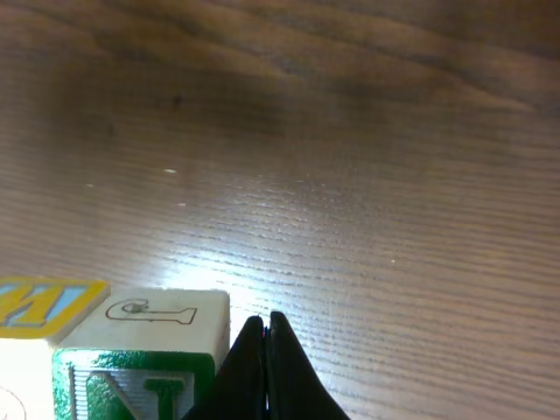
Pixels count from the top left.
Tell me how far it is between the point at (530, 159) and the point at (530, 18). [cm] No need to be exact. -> Approximately 6 cm.
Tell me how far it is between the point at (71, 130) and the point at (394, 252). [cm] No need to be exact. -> Approximately 17 cm.
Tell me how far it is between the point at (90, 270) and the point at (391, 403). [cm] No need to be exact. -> Approximately 17 cm.
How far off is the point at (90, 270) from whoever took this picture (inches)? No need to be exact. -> Approximately 8 in.
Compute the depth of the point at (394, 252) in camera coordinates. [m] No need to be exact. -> Approximately 0.18 m.
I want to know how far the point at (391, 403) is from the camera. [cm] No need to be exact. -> Approximately 19 cm.
